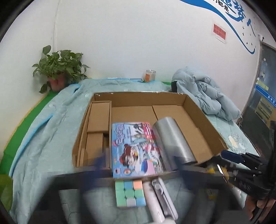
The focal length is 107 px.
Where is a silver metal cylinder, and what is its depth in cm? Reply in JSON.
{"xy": [172, 139], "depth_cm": 29.7}
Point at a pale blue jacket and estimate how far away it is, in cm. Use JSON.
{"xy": [207, 96], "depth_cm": 57.1}
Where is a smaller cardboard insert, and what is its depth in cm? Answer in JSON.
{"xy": [99, 119], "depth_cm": 37.8}
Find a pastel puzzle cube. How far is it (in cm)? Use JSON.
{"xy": [130, 193], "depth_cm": 20.0}
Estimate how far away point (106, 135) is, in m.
0.360
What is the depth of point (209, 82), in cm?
59.4
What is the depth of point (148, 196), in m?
0.217
